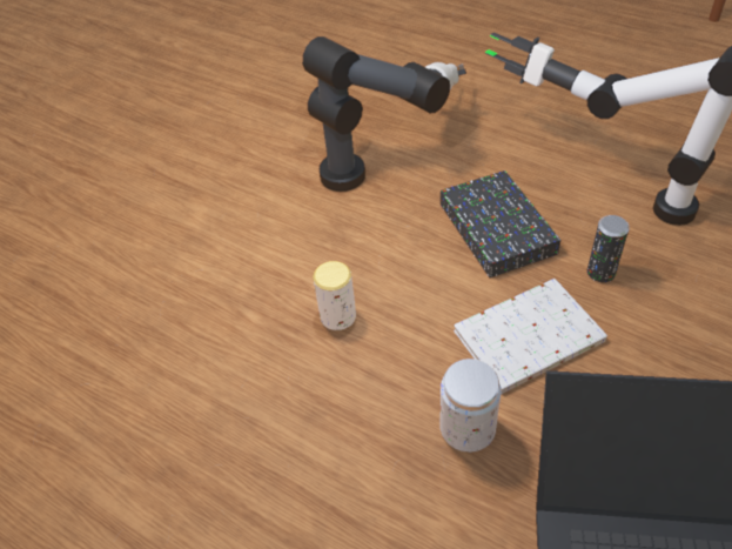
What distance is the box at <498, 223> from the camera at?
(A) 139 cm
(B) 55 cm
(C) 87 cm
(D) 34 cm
(A) 139 cm
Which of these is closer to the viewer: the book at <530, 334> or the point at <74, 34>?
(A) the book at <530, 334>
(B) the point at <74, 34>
(A) the book at <530, 334>
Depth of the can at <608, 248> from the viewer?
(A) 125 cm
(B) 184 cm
(A) 125 cm
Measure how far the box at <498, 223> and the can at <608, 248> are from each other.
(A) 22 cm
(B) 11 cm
(A) 22 cm
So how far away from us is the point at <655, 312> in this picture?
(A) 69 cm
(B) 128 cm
(B) 128 cm
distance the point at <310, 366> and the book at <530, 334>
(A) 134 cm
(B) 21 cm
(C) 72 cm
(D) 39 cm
(D) 39 cm
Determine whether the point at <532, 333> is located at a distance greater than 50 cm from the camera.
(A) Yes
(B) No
(A) Yes
